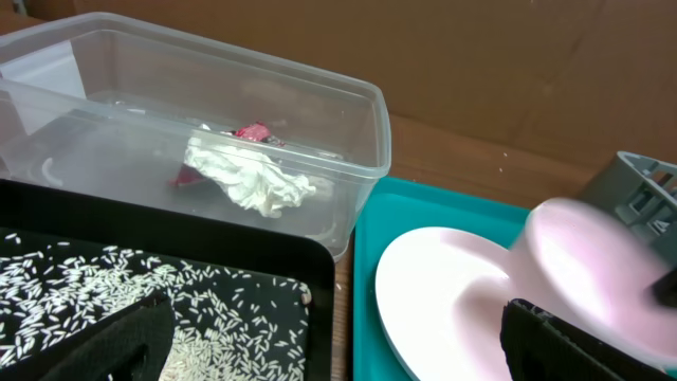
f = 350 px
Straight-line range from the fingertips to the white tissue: one hundred ninety millimetres.
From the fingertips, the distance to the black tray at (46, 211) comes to two hundred sixty-two millimetres.
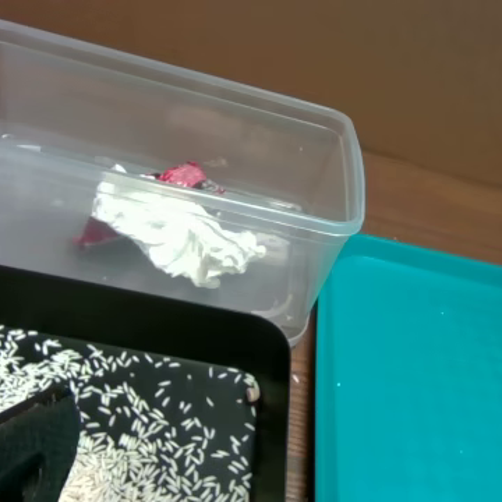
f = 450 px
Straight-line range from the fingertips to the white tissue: one hundred eighty-eight millimetres.
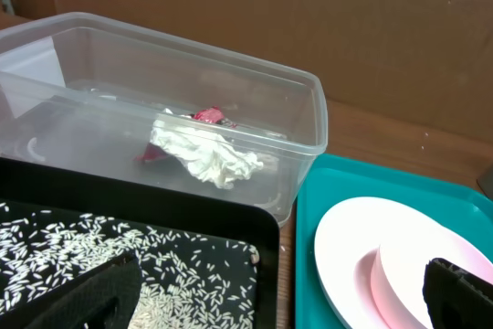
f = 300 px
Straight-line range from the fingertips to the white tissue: one hundred eighty-eight millimetres.
